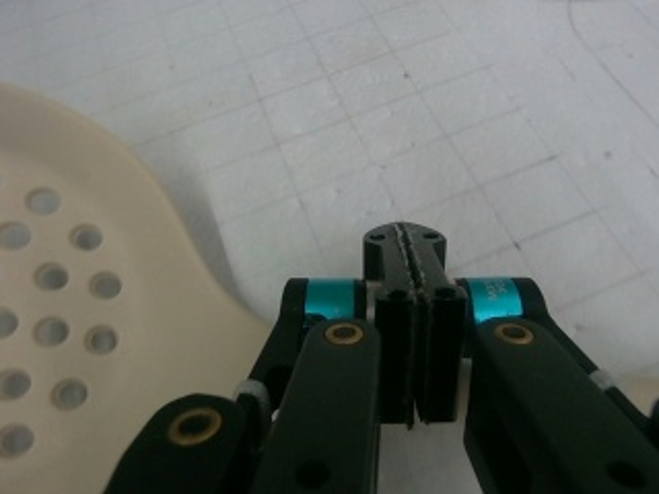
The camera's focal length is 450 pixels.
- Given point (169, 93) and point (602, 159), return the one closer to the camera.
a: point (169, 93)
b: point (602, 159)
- b
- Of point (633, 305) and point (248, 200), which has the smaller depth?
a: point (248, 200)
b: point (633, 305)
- b
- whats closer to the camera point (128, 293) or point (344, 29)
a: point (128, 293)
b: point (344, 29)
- a
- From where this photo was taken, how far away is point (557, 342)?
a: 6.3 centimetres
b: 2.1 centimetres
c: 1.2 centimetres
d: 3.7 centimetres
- a
